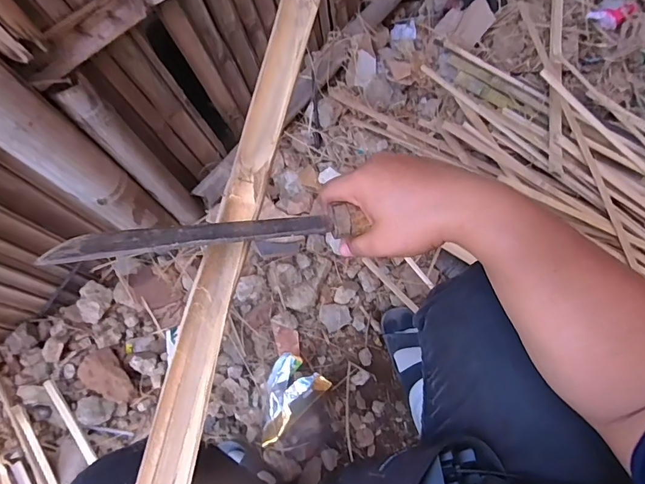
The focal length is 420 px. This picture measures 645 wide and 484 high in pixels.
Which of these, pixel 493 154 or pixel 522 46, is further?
pixel 522 46

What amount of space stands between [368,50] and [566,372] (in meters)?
0.78

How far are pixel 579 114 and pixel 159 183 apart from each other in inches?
29.43

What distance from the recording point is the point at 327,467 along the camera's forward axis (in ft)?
2.26

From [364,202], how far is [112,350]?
1.997 ft

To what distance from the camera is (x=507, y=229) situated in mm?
283

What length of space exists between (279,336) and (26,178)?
437 mm

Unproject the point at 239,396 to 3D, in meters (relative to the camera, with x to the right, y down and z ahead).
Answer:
(-0.143, 0.277, 0.745)

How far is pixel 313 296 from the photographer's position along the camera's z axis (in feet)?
2.58

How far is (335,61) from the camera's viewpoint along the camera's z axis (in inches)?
35.02

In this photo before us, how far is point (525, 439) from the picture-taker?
334 millimetres

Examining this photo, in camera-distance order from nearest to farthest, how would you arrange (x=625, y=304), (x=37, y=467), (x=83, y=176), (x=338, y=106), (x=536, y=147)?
(x=625, y=304) < (x=83, y=176) < (x=37, y=467) < (x=536, y=147) < (x=338, y=106)

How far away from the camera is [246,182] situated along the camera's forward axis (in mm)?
380

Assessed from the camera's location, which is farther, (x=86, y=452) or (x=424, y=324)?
(x=86, y=452)

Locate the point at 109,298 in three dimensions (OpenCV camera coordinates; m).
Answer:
(-0.369, 0.105, 0.785)

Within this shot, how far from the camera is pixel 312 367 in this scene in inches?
29.82

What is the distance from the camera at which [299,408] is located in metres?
0.69

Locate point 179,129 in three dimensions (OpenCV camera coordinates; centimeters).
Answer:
(-23.0, -18.0, 74.9)

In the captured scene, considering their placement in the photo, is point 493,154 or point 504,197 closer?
point 504,197

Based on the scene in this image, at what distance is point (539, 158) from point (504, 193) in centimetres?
57.4

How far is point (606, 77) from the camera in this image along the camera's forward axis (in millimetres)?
883

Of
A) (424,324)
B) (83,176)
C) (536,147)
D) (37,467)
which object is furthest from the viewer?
(536,147)

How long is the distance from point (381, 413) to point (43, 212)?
62.8 centimetres
